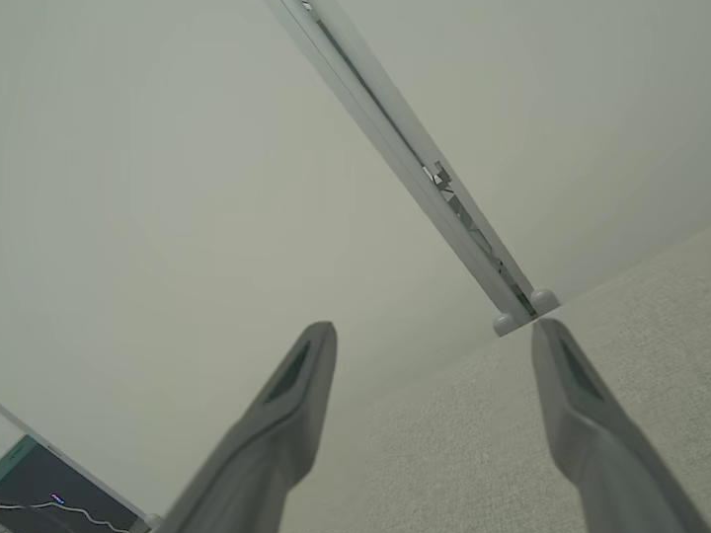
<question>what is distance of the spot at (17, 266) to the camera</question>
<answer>around 94.0 centimetres</answer>
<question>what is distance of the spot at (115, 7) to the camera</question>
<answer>around 71.5 centimetres</answer>
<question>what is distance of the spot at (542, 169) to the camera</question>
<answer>around 68.1 centimetres</answer>
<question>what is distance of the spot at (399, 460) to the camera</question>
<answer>around 41.3 centimetres</answer>
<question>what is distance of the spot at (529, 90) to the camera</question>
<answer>around 64.2 centimetres</answer>
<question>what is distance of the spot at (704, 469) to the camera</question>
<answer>around 22.3 centimetres</answer>
